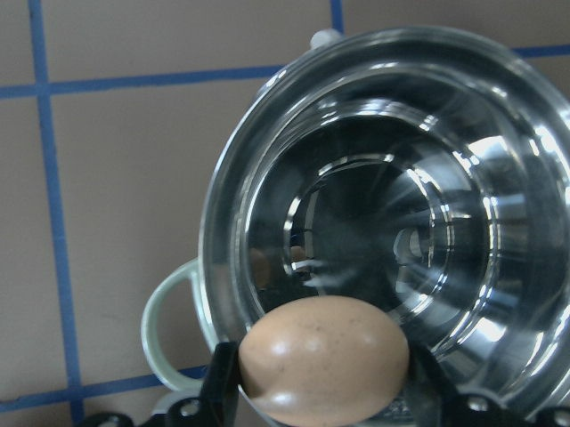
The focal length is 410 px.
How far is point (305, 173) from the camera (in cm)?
29.9
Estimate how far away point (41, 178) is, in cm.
32.4
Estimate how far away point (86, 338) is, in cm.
32.7
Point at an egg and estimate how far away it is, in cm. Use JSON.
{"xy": [323, 359], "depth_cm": 13.2}
